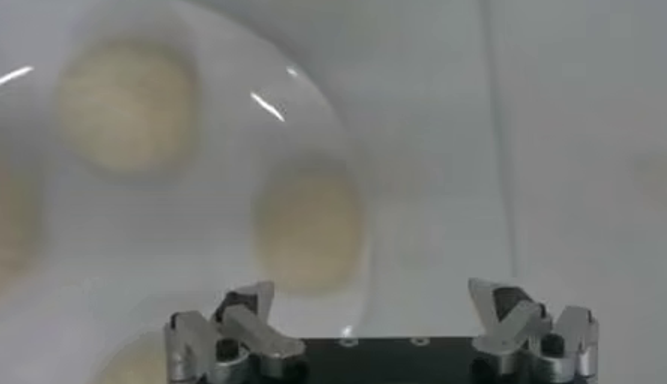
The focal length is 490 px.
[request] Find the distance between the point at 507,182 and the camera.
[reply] 43.1 centimetres
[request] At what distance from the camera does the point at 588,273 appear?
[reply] 46.8 centimetres
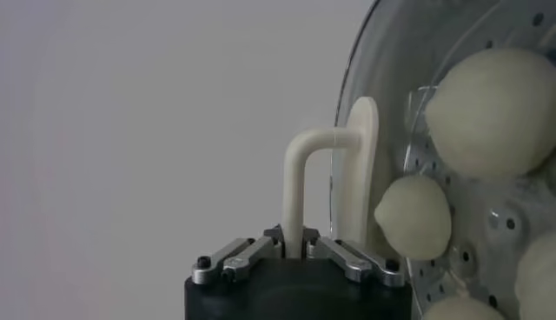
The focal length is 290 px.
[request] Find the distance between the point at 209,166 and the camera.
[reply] 50.3 centimetres
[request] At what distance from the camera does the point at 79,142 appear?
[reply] 49.5 centimetres
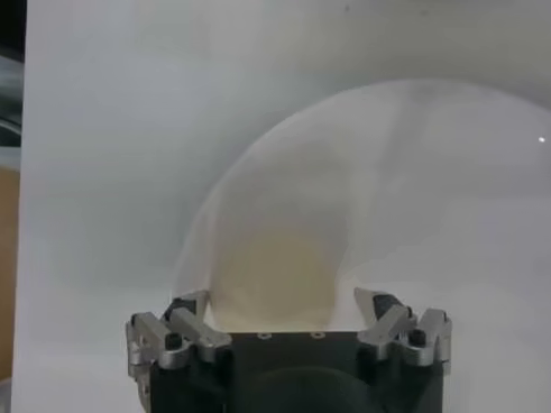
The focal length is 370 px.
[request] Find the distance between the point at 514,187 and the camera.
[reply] 22.5 centimetres
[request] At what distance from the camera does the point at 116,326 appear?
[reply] 23.6 centimetres
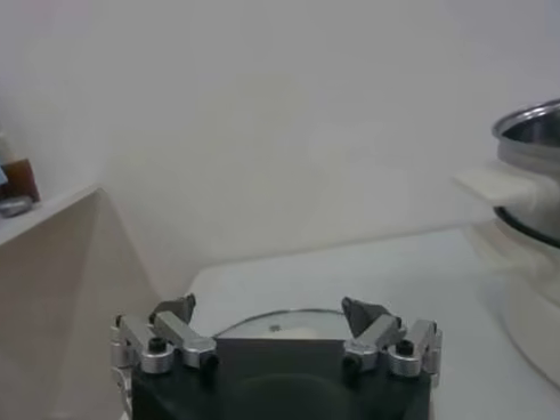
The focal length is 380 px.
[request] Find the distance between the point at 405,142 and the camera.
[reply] 60.8 centimetres
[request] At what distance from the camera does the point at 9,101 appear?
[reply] 63.8 centimetres
